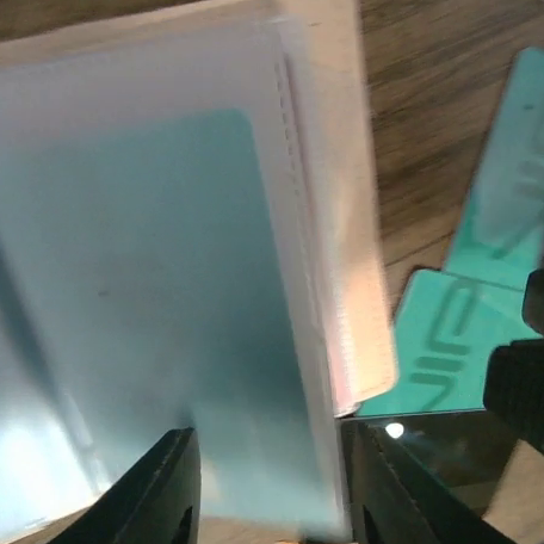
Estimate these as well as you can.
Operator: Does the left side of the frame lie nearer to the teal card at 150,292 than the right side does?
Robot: Yes
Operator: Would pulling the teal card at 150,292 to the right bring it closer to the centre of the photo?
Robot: Yes
